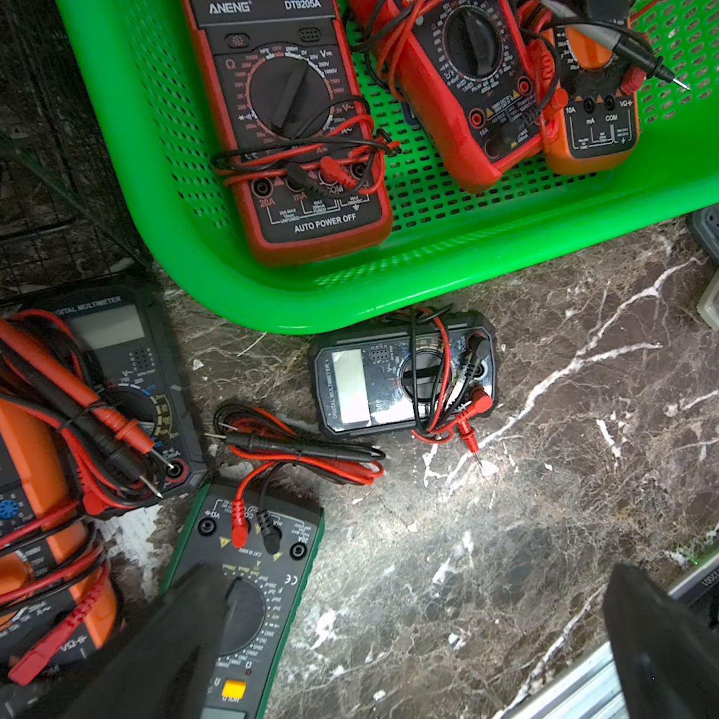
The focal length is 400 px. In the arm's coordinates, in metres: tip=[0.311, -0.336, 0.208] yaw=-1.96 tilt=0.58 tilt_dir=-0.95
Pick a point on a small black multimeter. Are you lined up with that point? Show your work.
Small black multimeter: pixel (402, 373)
Where the gripper would land: (327, 448)
Error right in the image ≈ 0.043 m
Error up in the image ≈ 0.043 m
Image right, in the arm's axes = (cos(yaw), sin(yaw)) = (cos(-1.96), sin(-1.96)) = (-0.379, -0.925)
Image up, in the arm's axes = (-sin(yaw), cos(yaw)) = (0.925, -0.379)
Move = error right × image right + error up × image up = 0.043 × (-0.379, -0.925) + 0.043 × (0.925, -0.379) = (0.023, -0.056) m
New position = tip + move = (0.311, -0.336) + (0.023, -0.056) = (0.334, -0.392) m
Distance to move = √(0.023² + (-0.056)²) = 0.061 m
Lined up (within 0.02 m)? 0.061 ≥ 0.02, so no
